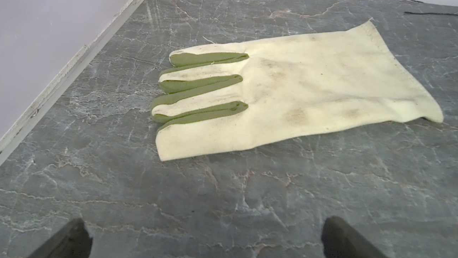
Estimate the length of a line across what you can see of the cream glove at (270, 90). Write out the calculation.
Actual size ≈ 25.5 cm
Endpoints: (151, 107), (407, 71)
Size in pixels = √((407 - 151)² + (107 - 71)²) = 259 px
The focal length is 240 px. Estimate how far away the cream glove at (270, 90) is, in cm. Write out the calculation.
Distance = focal length × actual size / size in pixels = 240 × 25.5 / 259 = 23.6 cm
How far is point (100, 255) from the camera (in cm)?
15.8
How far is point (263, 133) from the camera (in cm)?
19.7
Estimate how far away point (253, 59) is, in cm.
25.9
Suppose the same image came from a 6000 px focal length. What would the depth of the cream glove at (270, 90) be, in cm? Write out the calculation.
Distance = focal length × actual size / size in pixels = 6000 × 25.5 / 259 = 590.7 cm
